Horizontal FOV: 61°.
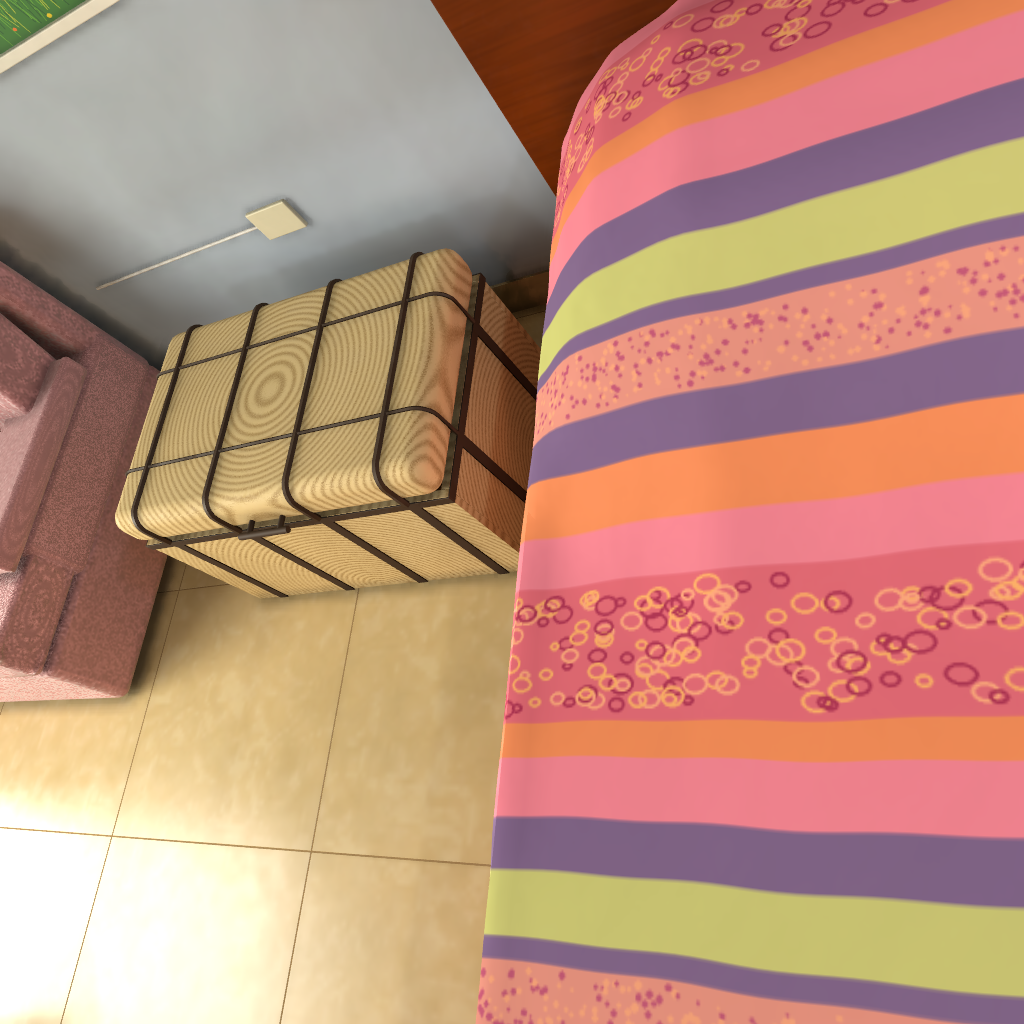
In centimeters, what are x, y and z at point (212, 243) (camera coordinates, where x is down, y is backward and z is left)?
(-60.6, -196.1, 67.6)

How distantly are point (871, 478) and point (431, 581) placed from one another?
3.623ft

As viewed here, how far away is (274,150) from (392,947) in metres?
1.517

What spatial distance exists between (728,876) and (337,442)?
96.4 cm

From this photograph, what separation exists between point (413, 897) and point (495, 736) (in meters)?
0.319

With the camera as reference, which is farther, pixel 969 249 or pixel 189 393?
pixel 189 393

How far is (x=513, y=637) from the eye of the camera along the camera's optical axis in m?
1.091

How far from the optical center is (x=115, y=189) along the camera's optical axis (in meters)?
1.846

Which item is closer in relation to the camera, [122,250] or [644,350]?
[644,350]

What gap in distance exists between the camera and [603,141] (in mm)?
1159

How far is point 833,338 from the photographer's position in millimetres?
954

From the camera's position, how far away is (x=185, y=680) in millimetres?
2106

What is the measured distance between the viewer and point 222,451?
166.1cm

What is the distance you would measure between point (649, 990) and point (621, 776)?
206 millimetres

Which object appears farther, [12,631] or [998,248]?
[12,631]

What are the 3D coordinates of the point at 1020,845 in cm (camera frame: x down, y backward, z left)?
(28.9, -75.3, -44.1)

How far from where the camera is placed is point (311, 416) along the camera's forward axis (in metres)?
1.578

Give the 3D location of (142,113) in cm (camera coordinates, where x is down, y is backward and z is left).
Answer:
(-75.9, -165.4, 70.4)

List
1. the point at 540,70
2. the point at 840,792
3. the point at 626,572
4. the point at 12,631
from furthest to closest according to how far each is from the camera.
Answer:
the point at 12,631 → the point at 540,70 → the point at 626,572 → the point at 840,792

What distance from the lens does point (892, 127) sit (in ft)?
3.027

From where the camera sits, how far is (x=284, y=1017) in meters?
1.599

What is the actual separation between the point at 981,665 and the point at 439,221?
1.402m

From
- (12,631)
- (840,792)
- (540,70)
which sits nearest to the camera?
(840,792)
